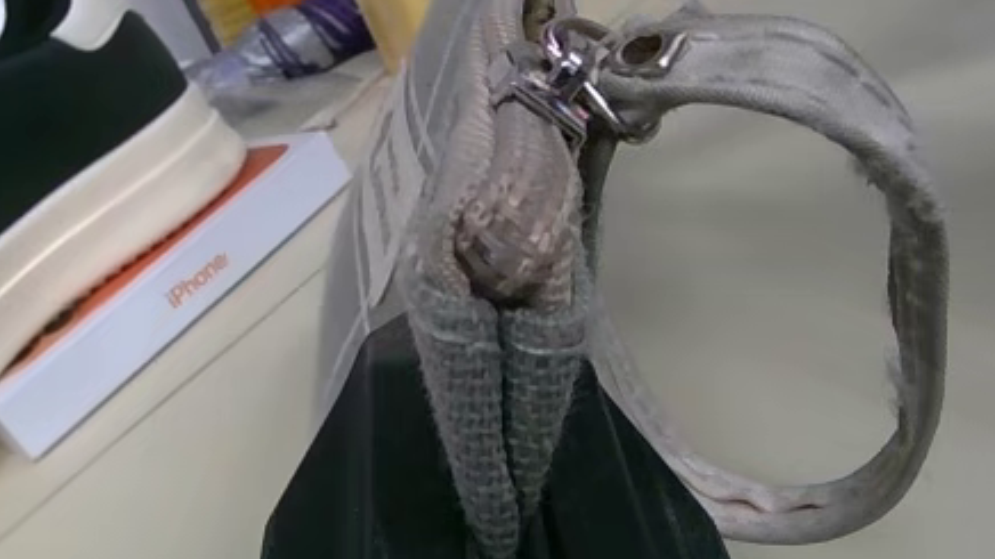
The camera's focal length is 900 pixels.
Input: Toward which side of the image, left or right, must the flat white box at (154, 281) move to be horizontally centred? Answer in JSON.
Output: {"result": "right"}
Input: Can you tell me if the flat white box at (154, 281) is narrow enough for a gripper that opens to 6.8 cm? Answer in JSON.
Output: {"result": true}
